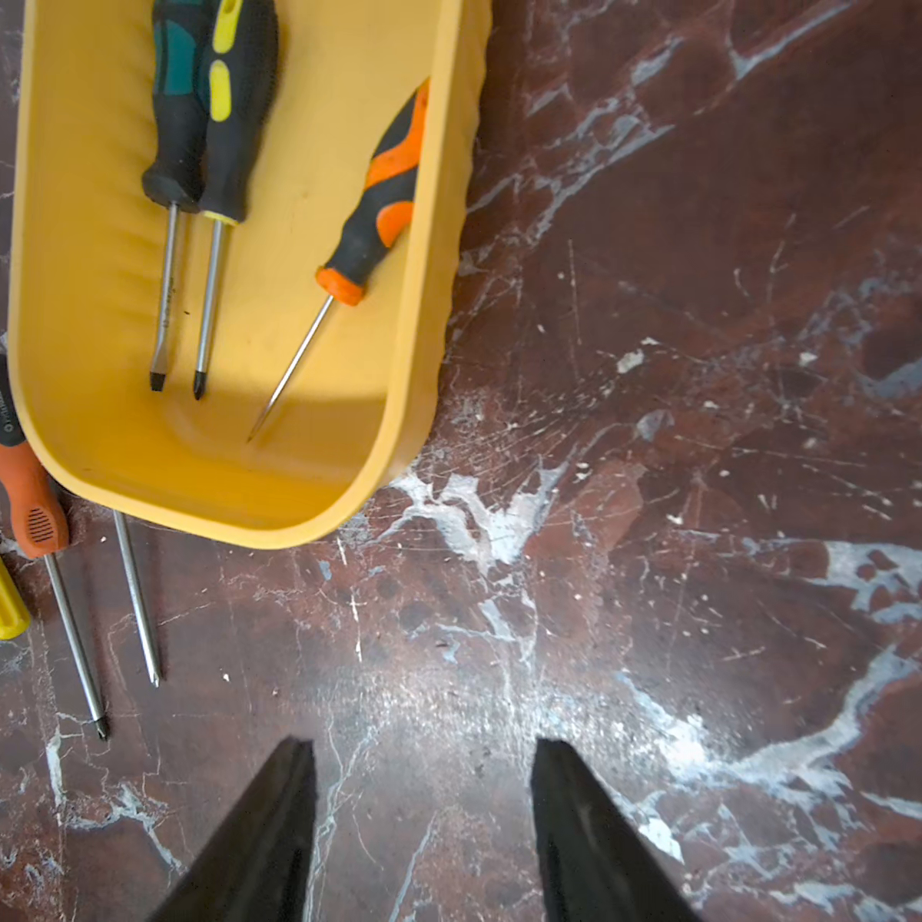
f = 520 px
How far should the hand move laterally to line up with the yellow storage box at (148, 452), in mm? 117 left
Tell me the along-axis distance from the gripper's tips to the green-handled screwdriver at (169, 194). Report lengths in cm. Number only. 18
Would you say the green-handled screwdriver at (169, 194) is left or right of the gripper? left
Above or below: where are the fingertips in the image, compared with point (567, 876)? above
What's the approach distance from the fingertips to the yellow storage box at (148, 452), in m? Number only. 0.14
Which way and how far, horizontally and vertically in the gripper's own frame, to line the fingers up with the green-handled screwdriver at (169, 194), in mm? 108 left, 85 up
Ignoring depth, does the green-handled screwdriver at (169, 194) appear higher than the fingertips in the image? yes
